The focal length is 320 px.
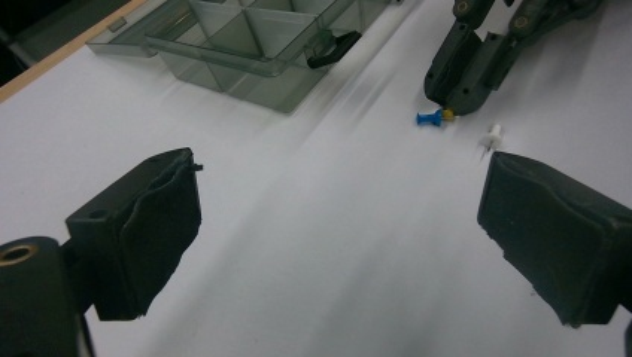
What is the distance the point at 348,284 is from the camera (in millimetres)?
141

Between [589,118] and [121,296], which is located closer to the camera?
[121,296]

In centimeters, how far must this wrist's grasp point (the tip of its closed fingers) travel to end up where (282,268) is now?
6.3

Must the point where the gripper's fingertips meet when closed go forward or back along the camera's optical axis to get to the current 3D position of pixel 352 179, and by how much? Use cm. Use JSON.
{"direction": "forward", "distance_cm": 6.2}

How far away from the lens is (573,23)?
0.209 meters

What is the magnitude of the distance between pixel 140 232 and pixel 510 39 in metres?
0.178

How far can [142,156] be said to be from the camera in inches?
8.72

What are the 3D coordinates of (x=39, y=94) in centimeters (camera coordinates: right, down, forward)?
(-26.6, -8.1, 30.8)

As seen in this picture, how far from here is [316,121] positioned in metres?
0.205

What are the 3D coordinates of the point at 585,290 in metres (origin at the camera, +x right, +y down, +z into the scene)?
(0.052, 0.022, 0.062)

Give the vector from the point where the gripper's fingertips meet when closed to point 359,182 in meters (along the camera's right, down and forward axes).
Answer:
(0.013, 0.000, 0.059)

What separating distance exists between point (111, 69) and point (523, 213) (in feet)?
1.165

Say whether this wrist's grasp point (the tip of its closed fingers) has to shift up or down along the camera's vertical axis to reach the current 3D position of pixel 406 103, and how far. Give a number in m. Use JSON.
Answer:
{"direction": "up", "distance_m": 0.048}

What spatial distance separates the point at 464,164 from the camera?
0.164m

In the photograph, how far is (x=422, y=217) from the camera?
15.2 cm

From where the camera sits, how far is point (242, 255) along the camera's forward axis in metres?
0.161

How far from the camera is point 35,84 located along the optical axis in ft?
1.060

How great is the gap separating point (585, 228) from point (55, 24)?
1.794 metres

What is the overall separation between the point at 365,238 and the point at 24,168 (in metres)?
0.262

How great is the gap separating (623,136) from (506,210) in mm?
126

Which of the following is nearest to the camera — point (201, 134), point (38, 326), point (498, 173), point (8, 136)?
point (38, 326)

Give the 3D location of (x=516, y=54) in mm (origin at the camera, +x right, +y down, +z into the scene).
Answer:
(100, -62, 160)

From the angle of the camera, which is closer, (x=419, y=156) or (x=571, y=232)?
(x=571, y=232)

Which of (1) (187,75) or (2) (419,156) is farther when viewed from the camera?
(1) (187,75)

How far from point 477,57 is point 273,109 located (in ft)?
0.408

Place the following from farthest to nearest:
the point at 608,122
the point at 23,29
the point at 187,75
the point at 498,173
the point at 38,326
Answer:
the point at 23,29
the point at 187,75
the point at 608,122
the point at 498,173
the point at 38,326

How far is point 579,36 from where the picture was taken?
20.0cm
